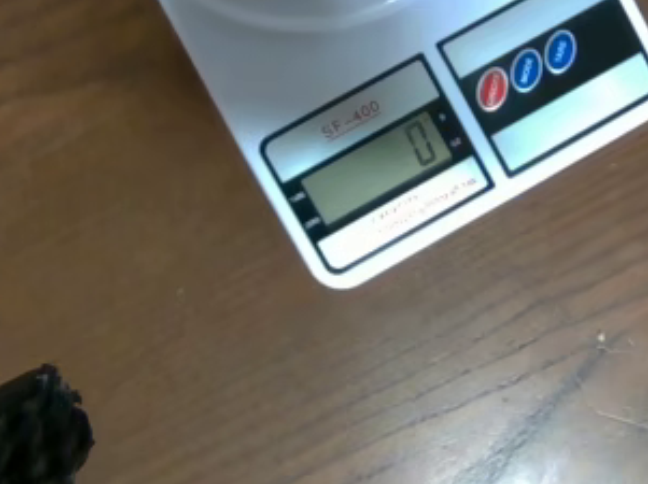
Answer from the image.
The vector from the white scale at [423, 74] to the display at [407, 149] has a length of 2.7cm.
A gripper closing on the display needs an opening of about 1.8cm.
Seen from the camera, the display lies at a depth of 25.1cm.
The white scale appears at a camera distance of 25.0cm.
